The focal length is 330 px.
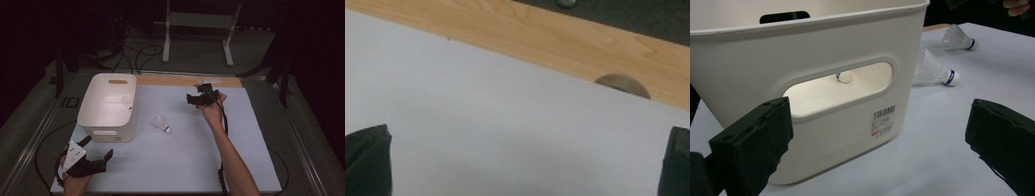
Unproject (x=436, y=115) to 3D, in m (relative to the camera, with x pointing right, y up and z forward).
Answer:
(-0.060, -0.013, 0.235)

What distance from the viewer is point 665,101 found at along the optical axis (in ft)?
0.944

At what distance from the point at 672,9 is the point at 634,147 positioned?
53.44 inches

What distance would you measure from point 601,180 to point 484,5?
0.732ft

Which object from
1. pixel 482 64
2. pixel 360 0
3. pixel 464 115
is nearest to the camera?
pixel 464 115

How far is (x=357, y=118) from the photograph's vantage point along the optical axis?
0.749 feet

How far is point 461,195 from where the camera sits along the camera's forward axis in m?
0.200

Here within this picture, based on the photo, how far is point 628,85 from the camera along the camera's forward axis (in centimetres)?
29.4

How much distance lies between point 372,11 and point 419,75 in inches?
5.09

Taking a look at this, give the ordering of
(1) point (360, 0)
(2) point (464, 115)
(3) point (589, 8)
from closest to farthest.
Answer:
1. (2) point (464, 115)
2. (1) point (360, 0)
3. (3) point (589, 8)

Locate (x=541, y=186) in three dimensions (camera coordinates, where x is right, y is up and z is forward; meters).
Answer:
(0.015, -0.057, 0.208)

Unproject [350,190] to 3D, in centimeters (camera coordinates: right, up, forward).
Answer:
(-3.7, -2.0, 6.7)

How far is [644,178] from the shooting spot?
21.8 centimetres

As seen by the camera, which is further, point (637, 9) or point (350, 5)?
point (637, 9)

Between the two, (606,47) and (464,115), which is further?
(606,47)

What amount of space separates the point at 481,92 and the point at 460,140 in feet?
0.147

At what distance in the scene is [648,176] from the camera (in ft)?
0.716

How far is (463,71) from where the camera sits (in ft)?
0.864

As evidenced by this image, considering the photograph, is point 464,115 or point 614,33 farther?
point 614,33

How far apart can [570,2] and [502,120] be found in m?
1.215

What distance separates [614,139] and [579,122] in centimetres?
2.6

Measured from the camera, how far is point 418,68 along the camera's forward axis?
261 mm

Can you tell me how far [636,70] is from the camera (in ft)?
1.009
